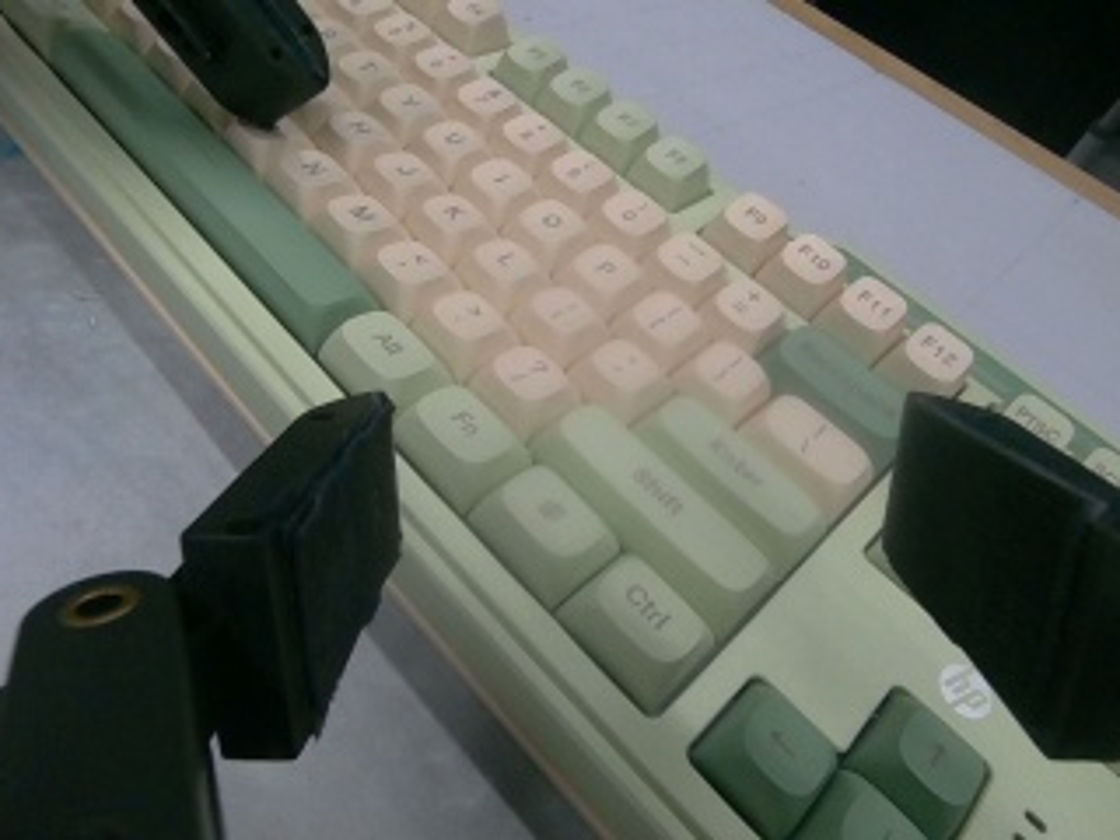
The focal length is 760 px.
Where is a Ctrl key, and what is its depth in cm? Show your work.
Location: (628, 621)
Edge pixels: (592, 585), (684, 677)
Size in the image = sqrt((684 - 592)^2 + (677 - 585)^2) = 130 px
True size: about 2.1 cm
Depth = focal length * true size / size in the image = 760 * 2.1 / 130 = 12.3 cm
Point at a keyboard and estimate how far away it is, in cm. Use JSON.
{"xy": [467, 246], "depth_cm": 17.4}
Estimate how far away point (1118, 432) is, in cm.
24.9
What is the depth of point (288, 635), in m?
0.07
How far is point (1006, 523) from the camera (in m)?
0.08
